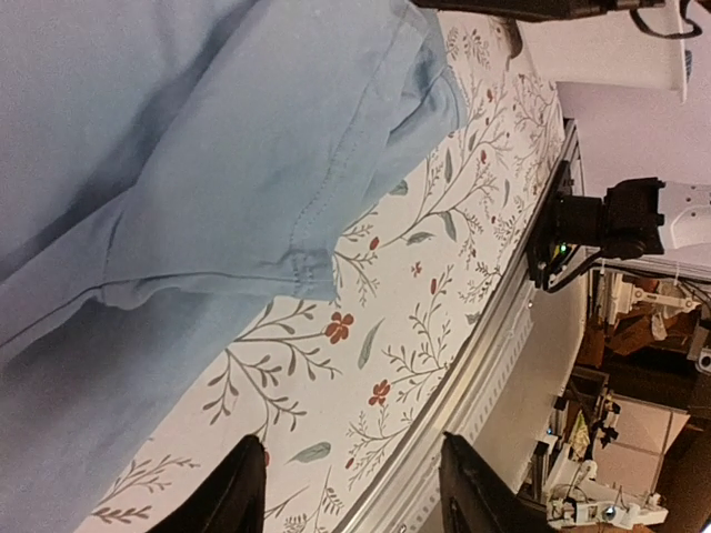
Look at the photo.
Sighting down the gripper, is the blue cloth at <196, 149> within 3.6 cm of that line? (Y/N)
N.
How deep is the blue cloth at <196, 149> relative to the fingertips, in the gripper's pointing direction?
Looks like 5.8 cm.
